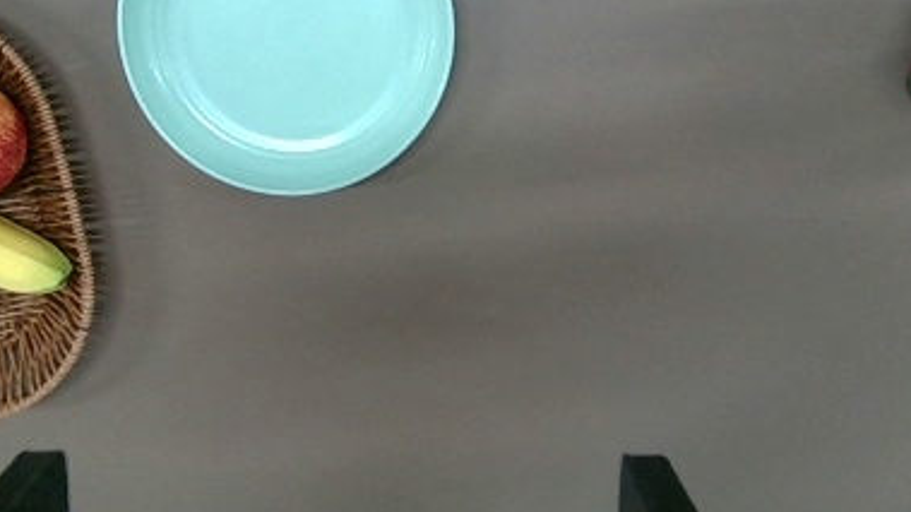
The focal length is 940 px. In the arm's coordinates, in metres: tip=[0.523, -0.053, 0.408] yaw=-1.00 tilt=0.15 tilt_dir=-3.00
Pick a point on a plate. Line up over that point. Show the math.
Plate: at (282, 22)
Going straight down, the gripper lands at: (430, 78)
Gap right in the image ≈ -0.089 m
Gap up in the image ≈ 0.032 m
Image right, in the arm's axes = (cos(yaw), sin(yaw)) = (cos(-1.00), sin(-1.00)) = (0.540, -0.841)
Image up, in the arm's axes = (-sin(yaw), cos(yaw)) = (0.841, 0.540)
Move = gap right × image right + gap up × image up = -0.089 × (0.540, -0.841) + 0.032 × (0.841, 0.540) = (-0.021, 0.092) m
New position = tip + move = (0.523, -0.053) + (-0.021, 0.092) = (0.502, 0.039) m
Length of the move = √((-0.021)² + 0.092²) = 0.094 m
Lined up already (within 0.02 m)? 0.094 ≥ 0.02, so no
